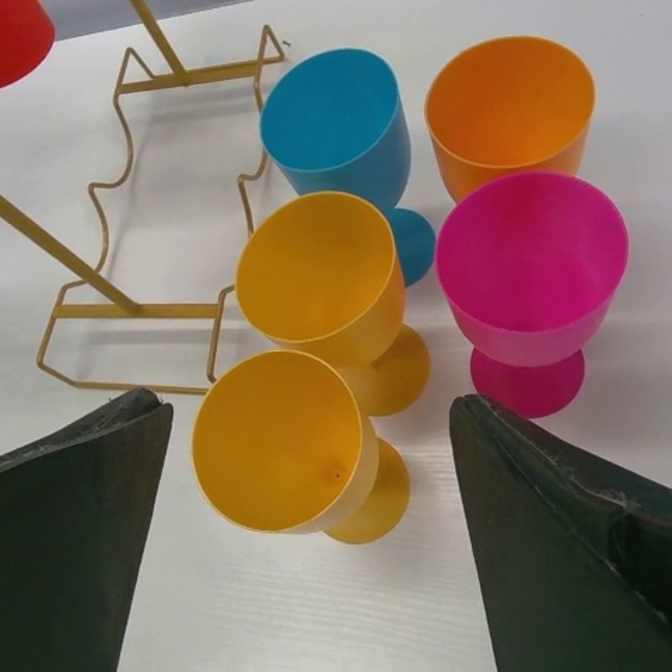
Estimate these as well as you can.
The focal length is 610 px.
Q: Horizontal position check: is the blue cup at column 332, row 119 right or left of the orange cup at column 508, row 101 in the image?
A: Left
Q: With respect to the yellow cup at column 319, row 280, what is the relative position of the blue cup at column 332, row 119 along the camera's left/right, up/down and forward/back axes? (in cm)
A: 0.8 cm right, 10.2 cm up, 1.5 cm forward
Q: Which way along the left-right axis of the frame is the pink cup at column 529, row 259 from the hand?
A: Right
Q: Down or up: in the picture, where is the orange cup at column 508, row 101 compared with the yellow cup at column 319, row 280?
A: Up
Q: The blue cup at column 332, row 119 is the goal: which vertical direction on screen gets the pink cup at column 529, row 259 there?
A: Up
